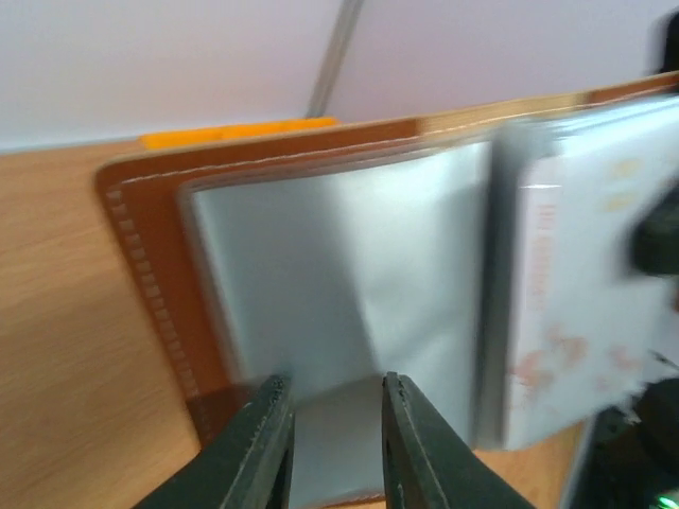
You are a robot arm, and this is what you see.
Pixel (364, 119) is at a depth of 86.7 centimeters.
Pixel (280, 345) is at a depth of 8.5 centimeters.
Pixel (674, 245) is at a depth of 9.3 centimeters.
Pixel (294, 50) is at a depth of 79.1 centimeters.
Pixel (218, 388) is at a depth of 8.4 centimeters.
